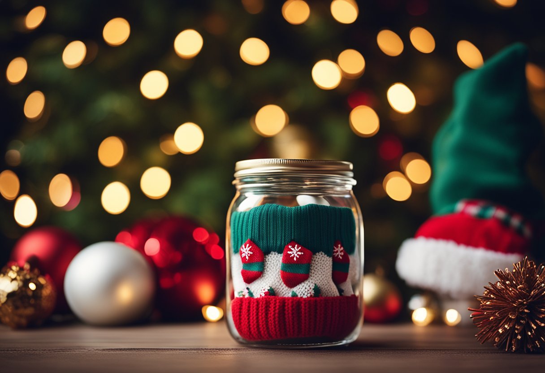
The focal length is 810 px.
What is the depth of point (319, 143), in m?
0.816
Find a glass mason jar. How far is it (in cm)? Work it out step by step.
Position in the image: (295, 253)
Edges: (293, 160), (296, 347)
Size in the image = √((296 − 293)² + (347 − 160)²) = 187 px
True size ≈ 12.4 cm
Depth = focal length × true size ÷ size in the image = 810 × 12.4 ÷ 187 = 53.7 cm
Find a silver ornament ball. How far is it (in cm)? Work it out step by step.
Position in the image: (109, 285)
Edges: (64, 277), (153, 292)
Size in the image = √((153 − 64)² + (292 − 277)²) = 90 px
True size ≈ 7.4 cm
Depth = focal length × true size ÷ size in the image = 810 × 7.4 ÷ 90 = 66.6 cm
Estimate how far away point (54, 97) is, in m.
0.829
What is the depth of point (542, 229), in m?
0.656
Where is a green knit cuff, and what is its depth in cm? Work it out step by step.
Position in the image: (295, 228)
Edges: (231, 227), (355, 228)
Size in the image = √((355 − 231)² + (228 − 227)²) = 124 px
True size ≈ 8.1 cm
Depth = focal length × true size ÷ size in the image = 810 × 8.1 ÷ 124 = 52.9 cm
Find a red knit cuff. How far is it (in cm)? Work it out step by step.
Position in the image: (294, 317)
Edges: (233, 318), (360, 315)
Size in the image = √((360 − 233)² + (318 − 315)²) = 127 px
True size ≈ 8.3 cm
Depth = focal length × true size ÷ size in the image = 810 × 8.3 ÷ 127 = 52.9 cm
